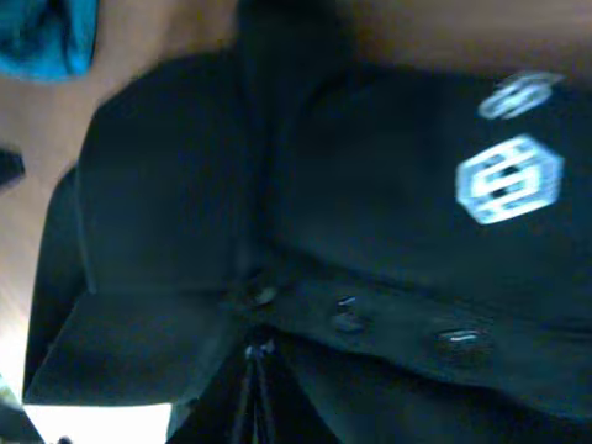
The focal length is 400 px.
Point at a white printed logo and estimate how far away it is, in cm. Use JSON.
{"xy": [507, 178], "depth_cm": 13.4}
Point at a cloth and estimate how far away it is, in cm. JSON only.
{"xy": [32, 35], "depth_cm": 30.6}
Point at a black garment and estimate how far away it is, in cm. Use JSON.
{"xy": [254, 210], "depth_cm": 19.2}
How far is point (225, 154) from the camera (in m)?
0.18
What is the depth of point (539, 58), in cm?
13.9
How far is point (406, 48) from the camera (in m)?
0.17
